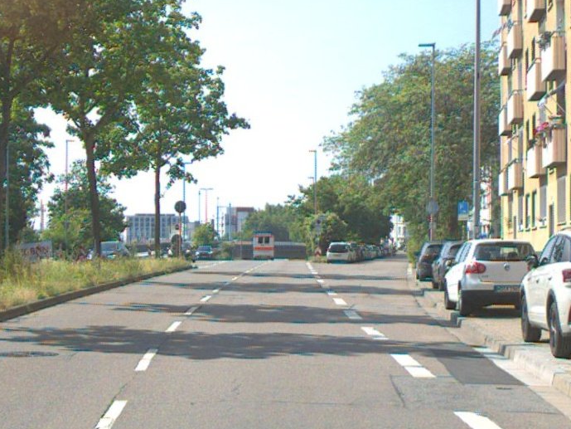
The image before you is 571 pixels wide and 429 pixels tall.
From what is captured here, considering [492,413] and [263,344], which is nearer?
[492,413]

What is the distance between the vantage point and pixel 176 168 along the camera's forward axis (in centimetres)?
6387

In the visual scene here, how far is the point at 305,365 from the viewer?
1654 cm

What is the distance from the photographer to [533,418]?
38.9 feet

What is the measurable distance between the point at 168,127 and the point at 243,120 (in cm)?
371

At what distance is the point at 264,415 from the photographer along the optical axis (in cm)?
1193

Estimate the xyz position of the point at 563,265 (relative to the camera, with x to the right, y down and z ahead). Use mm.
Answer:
(3443, 606, 16732)

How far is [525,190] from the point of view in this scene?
55.8 metres

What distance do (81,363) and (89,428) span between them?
18.3 ft

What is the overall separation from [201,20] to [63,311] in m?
21.4

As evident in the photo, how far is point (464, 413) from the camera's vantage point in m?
12.2

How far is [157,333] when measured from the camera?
21.7 meters

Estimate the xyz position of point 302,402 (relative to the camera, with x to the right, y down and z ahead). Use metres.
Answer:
(0.16, 1.70, 12.78)

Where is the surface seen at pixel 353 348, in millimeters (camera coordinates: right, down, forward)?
(959, 1819, 18995)

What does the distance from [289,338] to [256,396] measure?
25.3ft

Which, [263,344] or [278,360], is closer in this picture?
[278,360]

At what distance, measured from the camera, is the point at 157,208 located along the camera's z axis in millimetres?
62977

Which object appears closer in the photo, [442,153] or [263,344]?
[263,344]

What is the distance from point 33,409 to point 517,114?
4678 cm

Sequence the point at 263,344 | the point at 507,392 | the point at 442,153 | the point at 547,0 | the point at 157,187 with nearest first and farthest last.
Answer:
the point at 507,392 → the point at 263,344 → the point at 547,0 → the point at 157,187 → the point at 442,153

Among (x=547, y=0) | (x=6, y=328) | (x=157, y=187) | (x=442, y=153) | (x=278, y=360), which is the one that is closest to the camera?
(x=278, y=360)

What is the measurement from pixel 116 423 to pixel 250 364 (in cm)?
549

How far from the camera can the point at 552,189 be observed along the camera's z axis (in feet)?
149
